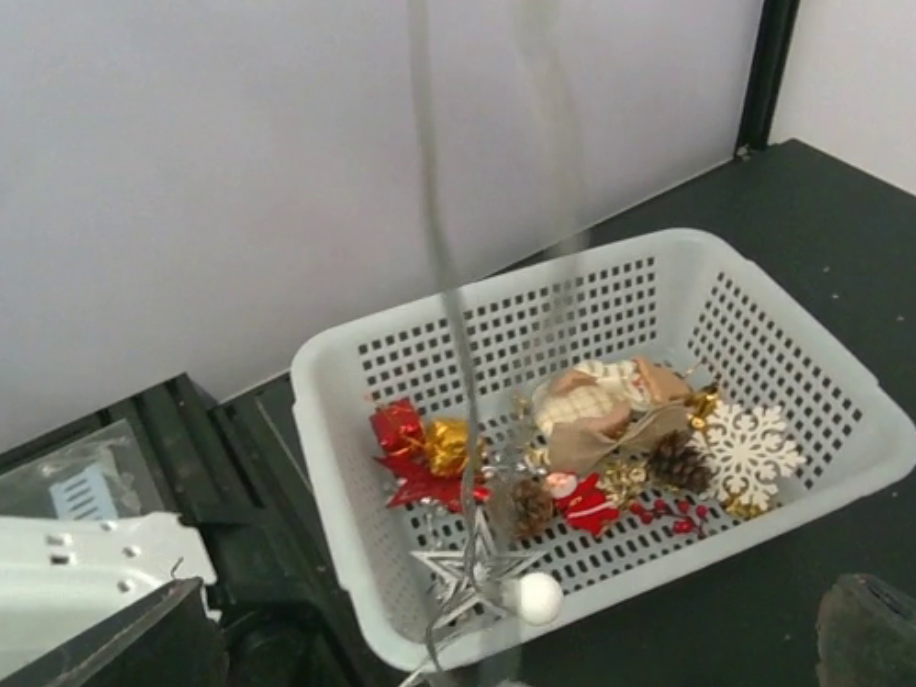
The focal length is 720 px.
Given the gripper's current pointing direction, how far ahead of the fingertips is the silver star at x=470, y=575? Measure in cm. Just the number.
29.5
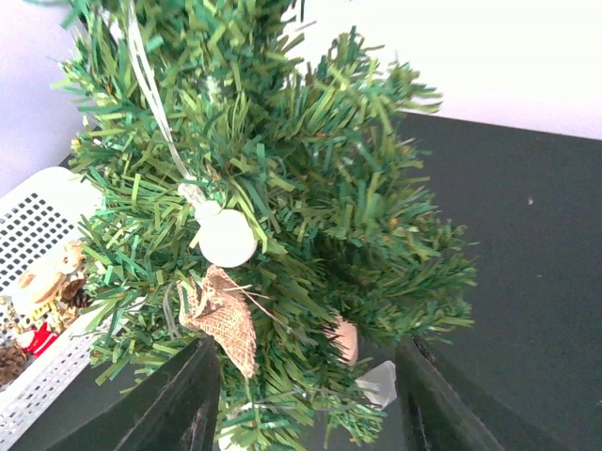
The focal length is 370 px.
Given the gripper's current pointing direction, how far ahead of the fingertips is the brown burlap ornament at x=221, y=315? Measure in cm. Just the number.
2.8
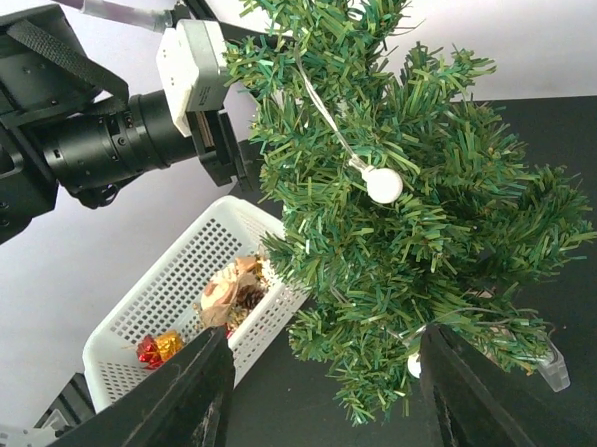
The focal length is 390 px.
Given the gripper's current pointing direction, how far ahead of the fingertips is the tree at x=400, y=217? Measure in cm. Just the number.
12.1
